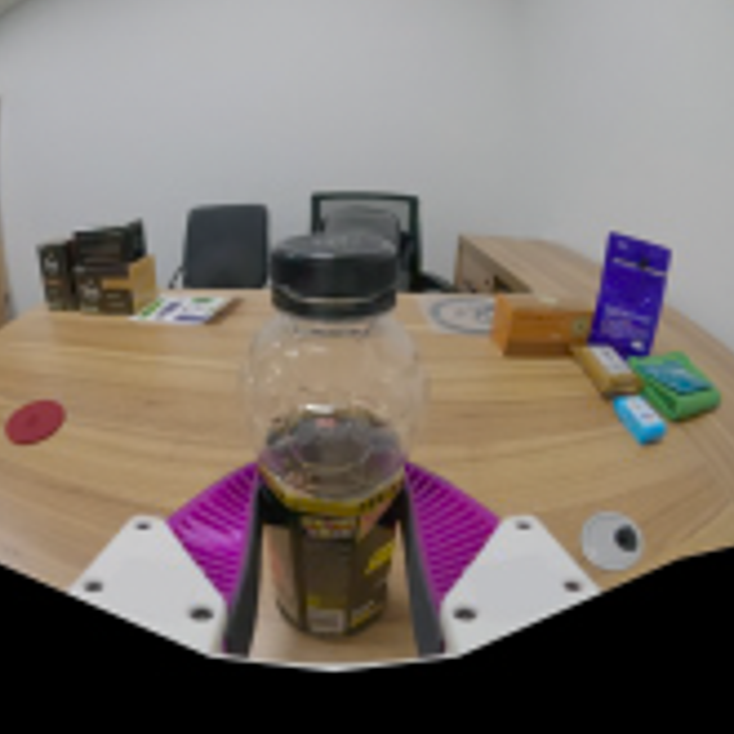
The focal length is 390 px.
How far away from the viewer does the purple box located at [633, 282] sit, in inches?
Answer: 19.7
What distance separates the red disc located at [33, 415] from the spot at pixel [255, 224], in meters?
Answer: 1.316
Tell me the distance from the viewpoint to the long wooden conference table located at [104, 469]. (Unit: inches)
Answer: 11.8
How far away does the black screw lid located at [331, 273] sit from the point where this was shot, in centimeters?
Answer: 9.1
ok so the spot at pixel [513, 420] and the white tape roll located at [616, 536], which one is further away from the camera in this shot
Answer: spot at pixel [513, 420]
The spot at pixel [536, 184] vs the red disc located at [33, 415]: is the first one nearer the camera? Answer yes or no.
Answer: No.
